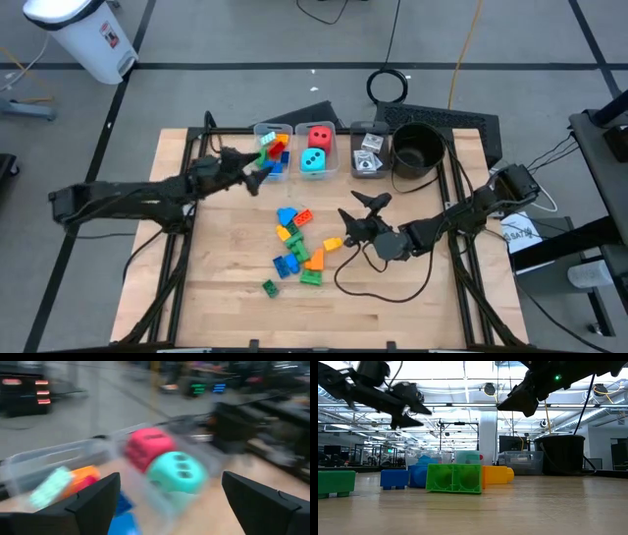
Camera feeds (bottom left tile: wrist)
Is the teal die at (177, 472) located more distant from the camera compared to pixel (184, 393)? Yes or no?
no
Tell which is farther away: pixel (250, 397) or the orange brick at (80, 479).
pixel (250, 397)
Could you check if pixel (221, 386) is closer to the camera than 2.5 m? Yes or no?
no
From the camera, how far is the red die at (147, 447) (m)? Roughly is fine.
0.30
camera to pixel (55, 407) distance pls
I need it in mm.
2186
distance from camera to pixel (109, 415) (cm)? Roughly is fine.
238
